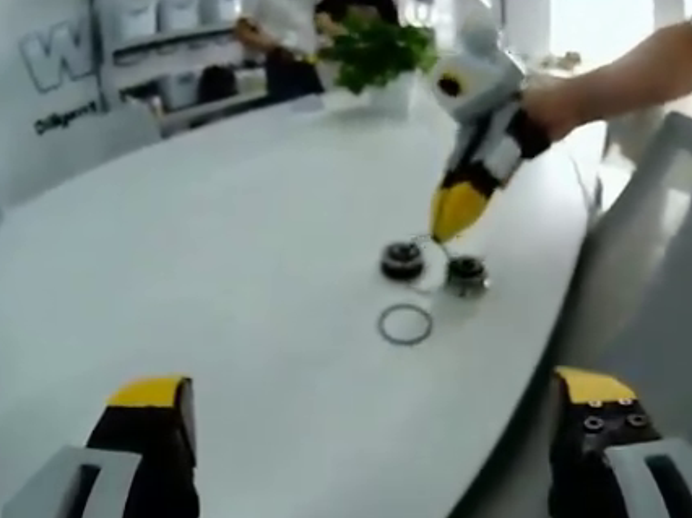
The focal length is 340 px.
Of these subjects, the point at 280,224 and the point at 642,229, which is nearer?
the point at 642,229

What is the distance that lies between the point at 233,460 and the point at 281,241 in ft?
0.875

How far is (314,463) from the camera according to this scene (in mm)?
187

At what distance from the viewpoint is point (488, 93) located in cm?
24.7

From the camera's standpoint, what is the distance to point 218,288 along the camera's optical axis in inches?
13.36

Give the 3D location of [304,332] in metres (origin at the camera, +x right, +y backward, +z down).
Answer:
(-0.034, -0.282, 0.061)

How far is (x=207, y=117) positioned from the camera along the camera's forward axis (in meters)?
2.455

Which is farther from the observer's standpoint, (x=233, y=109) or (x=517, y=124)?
(x=233, y=109)

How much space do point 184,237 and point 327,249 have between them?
20.6 centimetres

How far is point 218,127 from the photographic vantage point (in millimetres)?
1059

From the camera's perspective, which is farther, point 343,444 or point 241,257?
point 241,257

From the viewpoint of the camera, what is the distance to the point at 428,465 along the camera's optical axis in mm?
178

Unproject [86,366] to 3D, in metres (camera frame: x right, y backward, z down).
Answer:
(-0.244, -0.249, 0.109)

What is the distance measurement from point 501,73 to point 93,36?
2.711m

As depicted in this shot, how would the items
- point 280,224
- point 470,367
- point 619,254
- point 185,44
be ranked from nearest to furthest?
1. point 470,367
2. point 619,254
3. point 280,224
4. point 185,44

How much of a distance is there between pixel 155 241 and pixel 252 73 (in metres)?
2.405

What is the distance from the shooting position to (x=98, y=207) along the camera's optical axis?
0.574 meters

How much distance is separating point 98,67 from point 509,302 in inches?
108.52

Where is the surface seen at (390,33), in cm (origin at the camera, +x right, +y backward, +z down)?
(11.7, -79.3, -61.2)

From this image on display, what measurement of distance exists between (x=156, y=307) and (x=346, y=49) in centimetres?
84.3

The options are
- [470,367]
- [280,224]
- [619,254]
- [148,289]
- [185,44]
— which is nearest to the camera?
[470,367]

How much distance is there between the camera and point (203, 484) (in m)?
0.172

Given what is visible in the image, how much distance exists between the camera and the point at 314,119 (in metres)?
0.979
